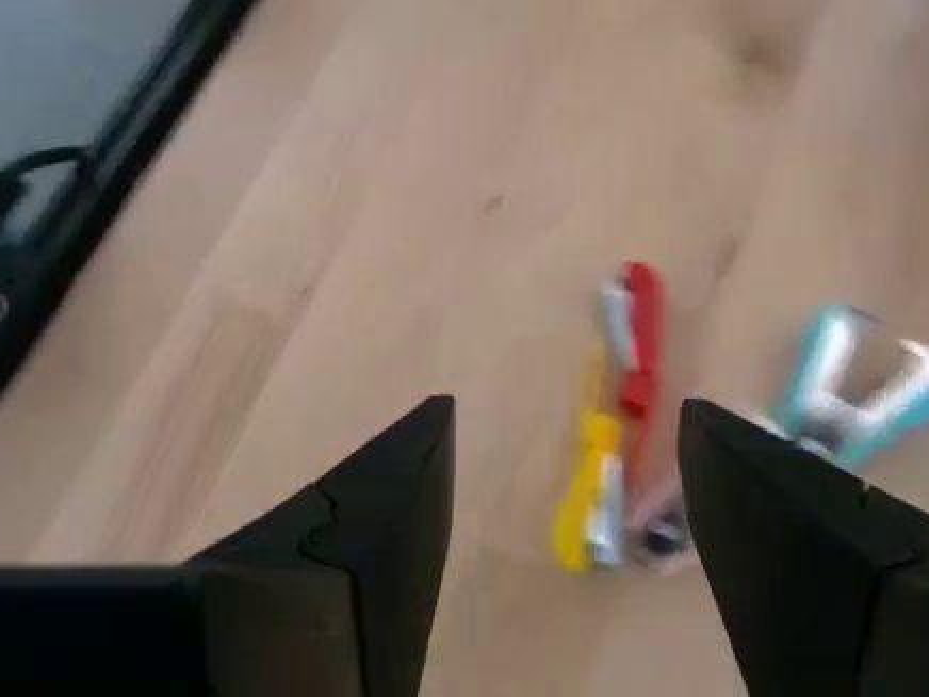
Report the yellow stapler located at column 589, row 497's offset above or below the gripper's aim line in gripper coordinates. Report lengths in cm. It's 7.5 centimeters down.
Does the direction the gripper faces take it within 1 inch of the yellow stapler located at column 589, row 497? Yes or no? no
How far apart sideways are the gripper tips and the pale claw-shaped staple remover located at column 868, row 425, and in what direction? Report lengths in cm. 9.8 centimeters right, more or less.
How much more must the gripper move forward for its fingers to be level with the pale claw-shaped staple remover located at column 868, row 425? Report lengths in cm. Around 8.7 centimeters to go.
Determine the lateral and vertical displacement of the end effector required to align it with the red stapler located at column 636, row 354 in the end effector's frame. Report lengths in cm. The gripper should go 3.1 centimeters right and 3.6 centimeters down.
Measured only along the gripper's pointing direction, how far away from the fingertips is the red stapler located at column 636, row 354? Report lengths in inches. 4.4 inches in the pointing direction.
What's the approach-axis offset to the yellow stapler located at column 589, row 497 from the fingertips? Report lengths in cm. 8.9 centimeters or so.
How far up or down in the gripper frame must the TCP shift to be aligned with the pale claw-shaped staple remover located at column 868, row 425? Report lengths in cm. Go 4.9 centimeters down.
